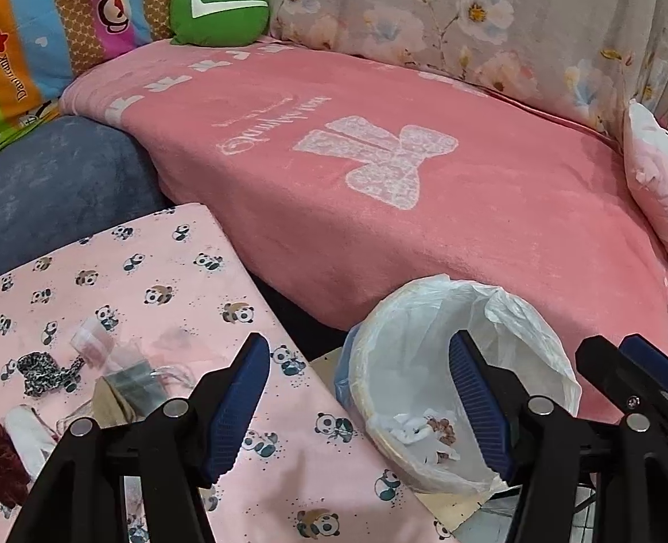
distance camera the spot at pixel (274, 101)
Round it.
about 64 cm
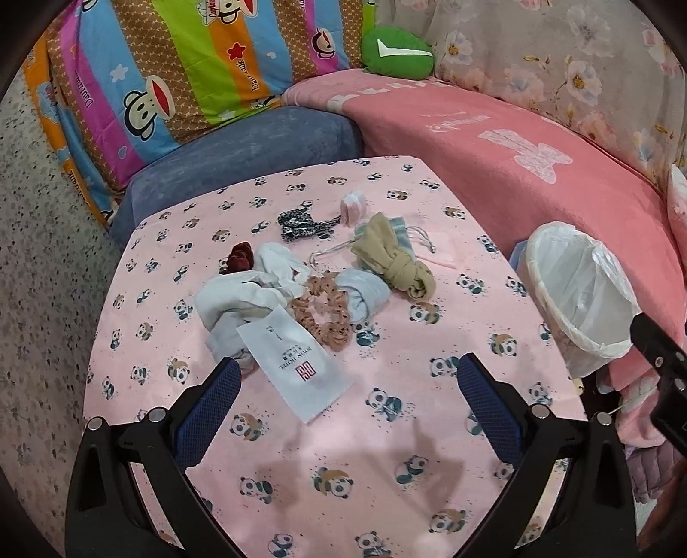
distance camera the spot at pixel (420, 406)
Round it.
about 22 cm
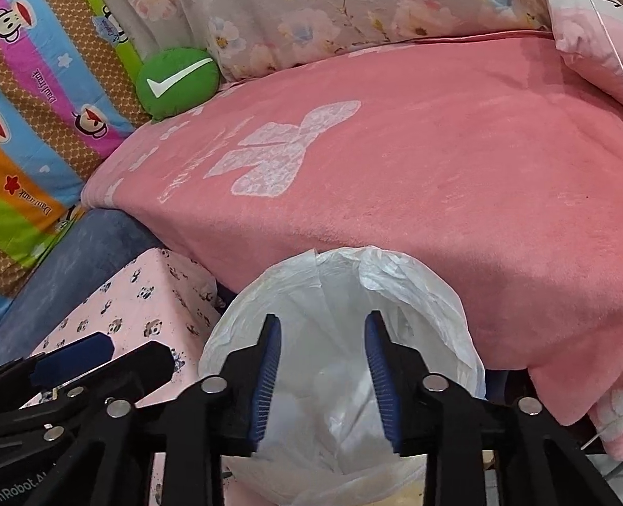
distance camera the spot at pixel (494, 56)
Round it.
about 48 cm
